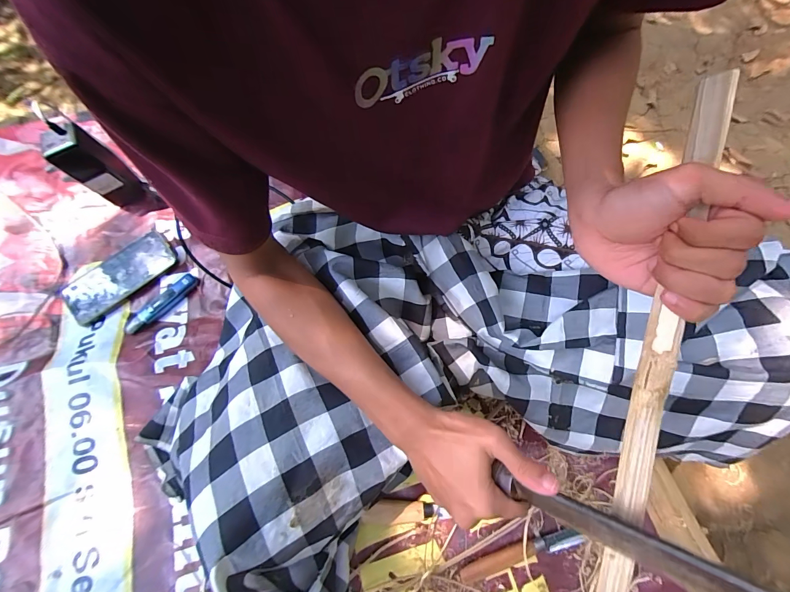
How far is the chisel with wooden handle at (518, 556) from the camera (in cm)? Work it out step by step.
Endpoints: (459, 576), (579, 533)
True span ≈ 15.5 cm
Span in pixels = √((579 − 459)² + (576 − 533)²) = 127 px
Focal length ≈ 350 px
Distance = focal length × true span ÷ span in pixels = 350 × 15.5 ÷ 127 = 42.7 cm
